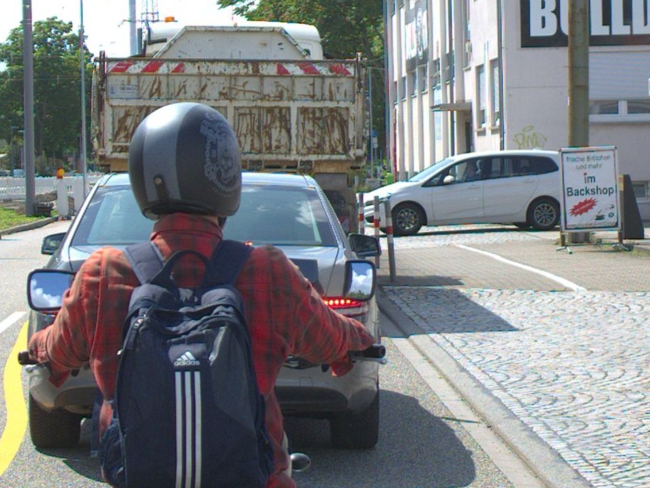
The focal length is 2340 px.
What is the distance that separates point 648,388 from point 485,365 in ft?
7.81

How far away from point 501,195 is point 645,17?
600 centimetres

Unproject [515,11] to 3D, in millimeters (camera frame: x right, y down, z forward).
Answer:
(4209, -5067, 51480)

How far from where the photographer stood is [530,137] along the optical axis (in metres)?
49.7

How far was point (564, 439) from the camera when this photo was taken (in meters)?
12.8

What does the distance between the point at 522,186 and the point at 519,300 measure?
22.4 metres

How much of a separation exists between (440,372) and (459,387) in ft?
3.42

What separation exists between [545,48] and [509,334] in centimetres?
3029

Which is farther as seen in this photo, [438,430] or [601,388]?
[601,388]

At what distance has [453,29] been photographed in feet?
223

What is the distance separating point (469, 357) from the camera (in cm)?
1791

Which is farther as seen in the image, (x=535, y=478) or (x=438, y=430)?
(x=438, y=430)

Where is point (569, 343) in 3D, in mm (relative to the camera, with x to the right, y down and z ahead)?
(1978, 798, 18977)

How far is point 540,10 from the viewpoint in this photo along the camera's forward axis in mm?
49540

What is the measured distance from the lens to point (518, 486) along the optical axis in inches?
446

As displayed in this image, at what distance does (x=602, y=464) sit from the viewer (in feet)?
38.4

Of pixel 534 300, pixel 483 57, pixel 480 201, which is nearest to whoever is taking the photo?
pixel 534 300

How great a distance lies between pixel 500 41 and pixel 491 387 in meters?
39.9

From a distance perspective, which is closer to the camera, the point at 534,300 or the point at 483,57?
the point at 534,300

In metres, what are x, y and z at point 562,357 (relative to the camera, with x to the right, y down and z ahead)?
(1.78, 0.85, 17.56)

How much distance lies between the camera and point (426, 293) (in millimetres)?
25532

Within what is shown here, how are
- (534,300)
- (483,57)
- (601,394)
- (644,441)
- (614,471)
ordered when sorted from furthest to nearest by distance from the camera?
(483,57) > (534,300) > (601,394) > (644,441) > (614,471)

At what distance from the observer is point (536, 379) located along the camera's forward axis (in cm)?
1602
